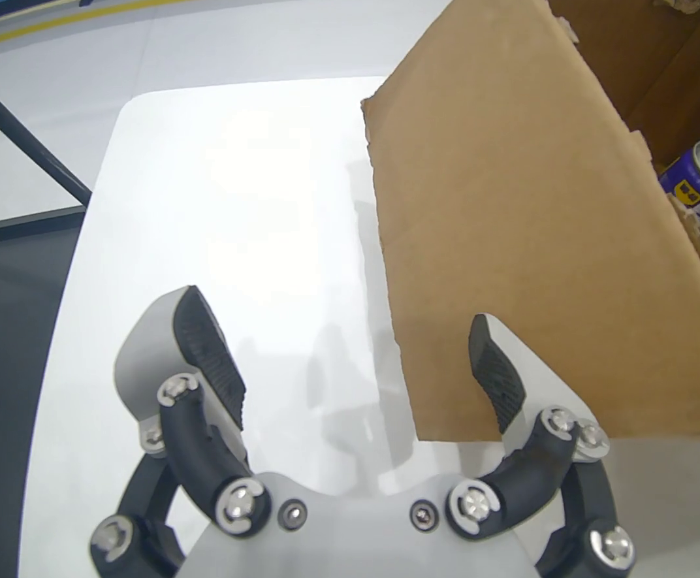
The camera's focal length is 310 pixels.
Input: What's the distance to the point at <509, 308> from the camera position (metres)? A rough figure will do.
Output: ~0.14 m
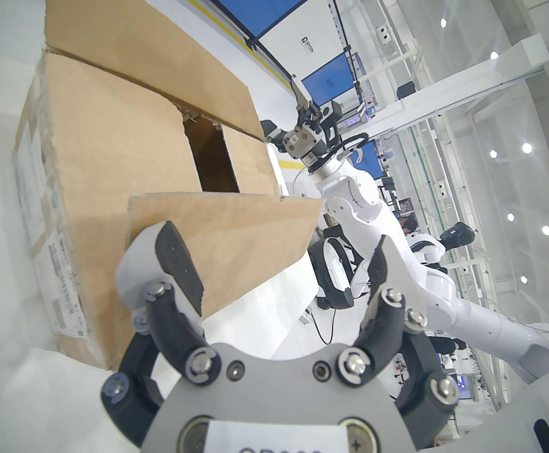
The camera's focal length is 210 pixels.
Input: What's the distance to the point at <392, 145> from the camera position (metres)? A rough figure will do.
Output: ~6.72 m
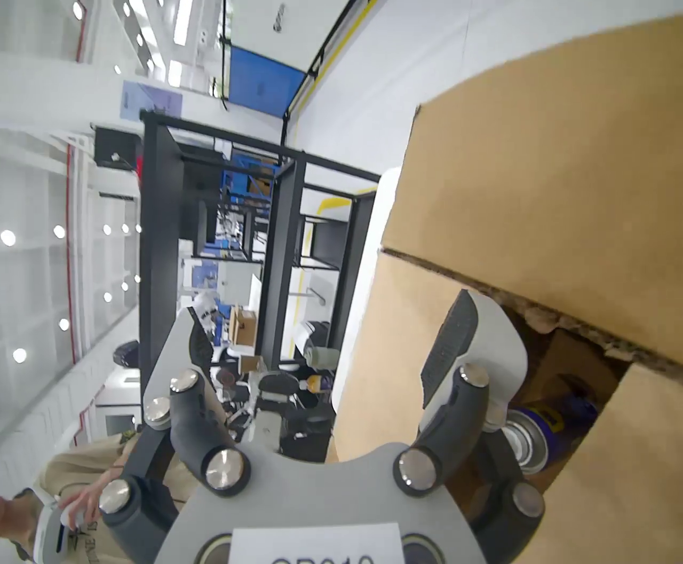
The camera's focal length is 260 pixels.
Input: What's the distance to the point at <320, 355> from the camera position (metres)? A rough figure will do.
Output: ~1.01 m
